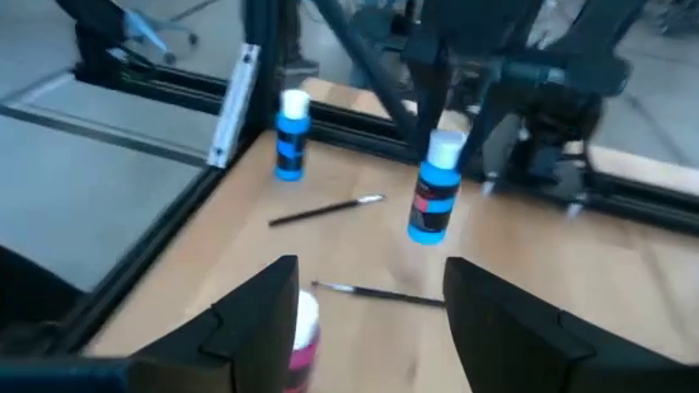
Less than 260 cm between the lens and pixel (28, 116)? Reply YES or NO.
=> YES.
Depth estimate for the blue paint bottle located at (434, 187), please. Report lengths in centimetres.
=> 32.0 cm.
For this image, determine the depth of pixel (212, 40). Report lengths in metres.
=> 2.892 m.
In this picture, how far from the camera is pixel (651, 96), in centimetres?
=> 330.4 cm.
